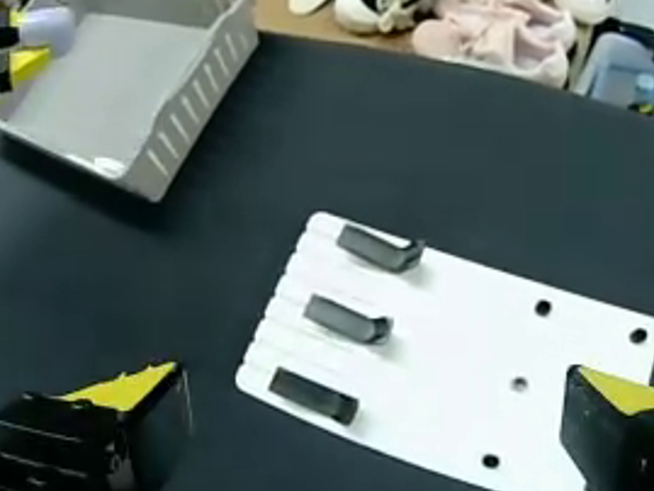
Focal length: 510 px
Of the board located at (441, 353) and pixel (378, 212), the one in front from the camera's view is the board located at (441, 353).
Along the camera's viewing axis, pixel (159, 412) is 8.6 cm out.
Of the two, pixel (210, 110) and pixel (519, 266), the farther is pixel (210, 110).
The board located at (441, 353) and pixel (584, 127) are 24.5 cm apart.
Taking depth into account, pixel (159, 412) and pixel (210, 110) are 45.6 cm apart.
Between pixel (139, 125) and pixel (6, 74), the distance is 20.7 cm.
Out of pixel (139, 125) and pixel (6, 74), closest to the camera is pixel (6, 74).
